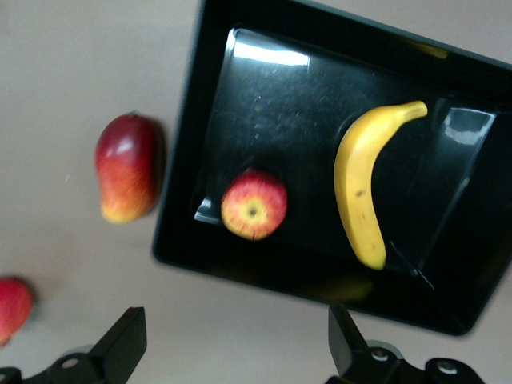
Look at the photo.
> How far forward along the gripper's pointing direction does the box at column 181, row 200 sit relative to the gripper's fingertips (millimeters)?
157 mm
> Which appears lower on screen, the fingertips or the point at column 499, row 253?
the fingertips
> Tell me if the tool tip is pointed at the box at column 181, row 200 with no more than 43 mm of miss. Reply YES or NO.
NO
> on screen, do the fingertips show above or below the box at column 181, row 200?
below
